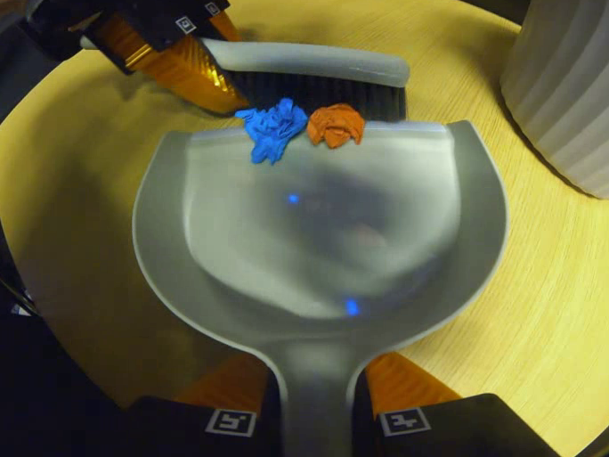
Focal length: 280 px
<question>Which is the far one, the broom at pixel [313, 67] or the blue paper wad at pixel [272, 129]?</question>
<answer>blue paper wad</answer>
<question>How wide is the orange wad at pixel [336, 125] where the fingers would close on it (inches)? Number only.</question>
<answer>1.4</answer>
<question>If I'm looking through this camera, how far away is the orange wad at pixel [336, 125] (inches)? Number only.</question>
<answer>6.7</answer>
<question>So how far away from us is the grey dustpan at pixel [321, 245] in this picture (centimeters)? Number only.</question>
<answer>16.2</answer>
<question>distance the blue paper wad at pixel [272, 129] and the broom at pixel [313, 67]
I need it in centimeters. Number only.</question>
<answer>5.4</answer>
